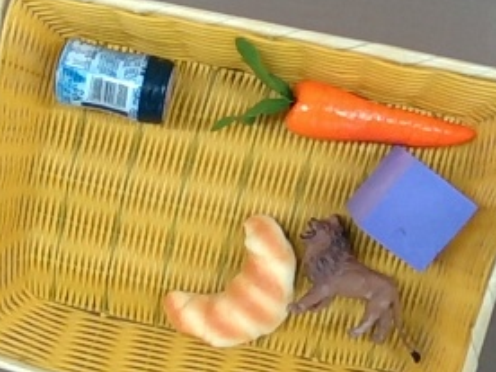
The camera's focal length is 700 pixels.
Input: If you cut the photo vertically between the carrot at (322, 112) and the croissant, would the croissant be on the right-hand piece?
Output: no
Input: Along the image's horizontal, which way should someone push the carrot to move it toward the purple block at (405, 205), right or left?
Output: right
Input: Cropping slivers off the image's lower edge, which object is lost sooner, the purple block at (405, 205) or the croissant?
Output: the croissant
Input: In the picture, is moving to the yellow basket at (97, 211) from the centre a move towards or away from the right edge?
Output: away from
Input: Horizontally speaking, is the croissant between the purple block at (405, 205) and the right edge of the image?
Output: no
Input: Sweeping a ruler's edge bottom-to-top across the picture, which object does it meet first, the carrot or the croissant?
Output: the croissant
